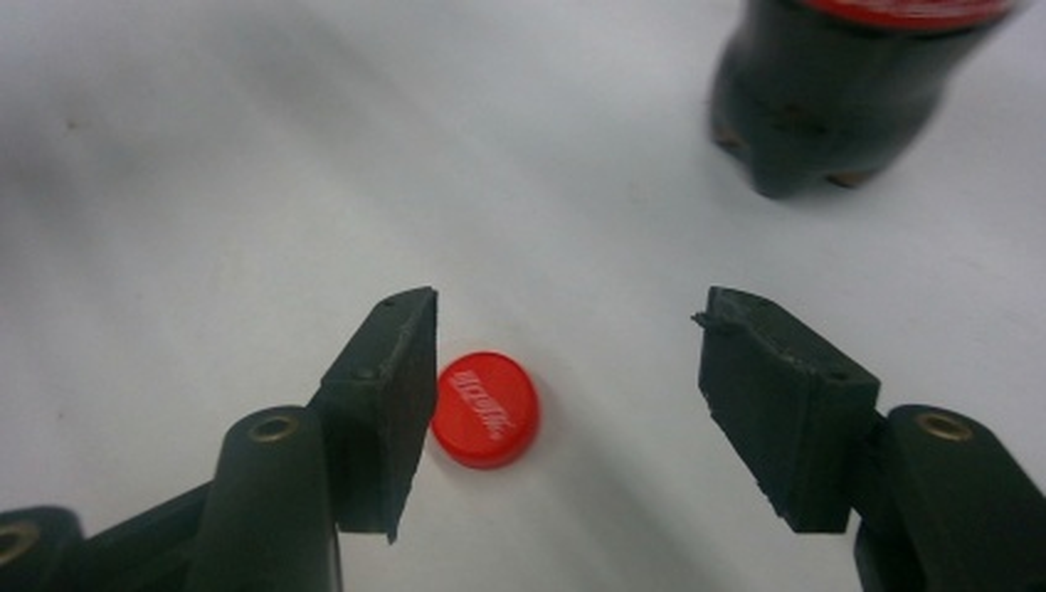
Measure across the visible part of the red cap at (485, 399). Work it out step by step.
Actual size ≈ 3.1 cm
Opposite edges: (485, 351), (485, 467)
Size in the image = 467 − 351 = 116 px
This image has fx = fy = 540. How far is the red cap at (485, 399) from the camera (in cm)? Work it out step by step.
Distance = focal length × actual size ÷ size in the image = 540 × 3.1 ÷ 116 = 14.4 cm
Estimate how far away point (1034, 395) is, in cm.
13.6
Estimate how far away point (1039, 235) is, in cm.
15.5
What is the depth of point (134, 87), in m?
0.227
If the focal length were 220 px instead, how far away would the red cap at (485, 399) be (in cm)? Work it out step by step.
Distance = focal length × actual size ÷ size in the image = 220 × 3.1 ÷ 116 = 5.9 cm
